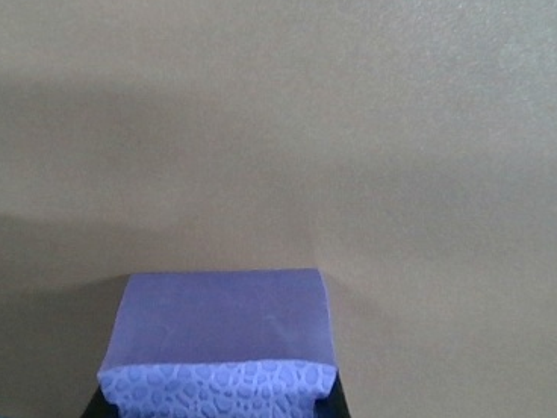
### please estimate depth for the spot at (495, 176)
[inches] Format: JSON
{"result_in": 7.3}

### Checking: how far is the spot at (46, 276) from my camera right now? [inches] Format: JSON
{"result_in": 7.4}

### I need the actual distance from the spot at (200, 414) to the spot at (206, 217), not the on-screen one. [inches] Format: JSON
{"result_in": 2.5}

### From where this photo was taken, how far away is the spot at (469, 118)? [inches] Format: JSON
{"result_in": 7.1}

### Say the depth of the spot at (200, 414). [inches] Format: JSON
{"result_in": 5.6}

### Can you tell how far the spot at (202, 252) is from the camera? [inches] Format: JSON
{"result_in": 7.4}

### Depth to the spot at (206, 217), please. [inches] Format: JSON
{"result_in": 7.3}

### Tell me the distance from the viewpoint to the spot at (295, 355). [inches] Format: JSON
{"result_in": 5.6}

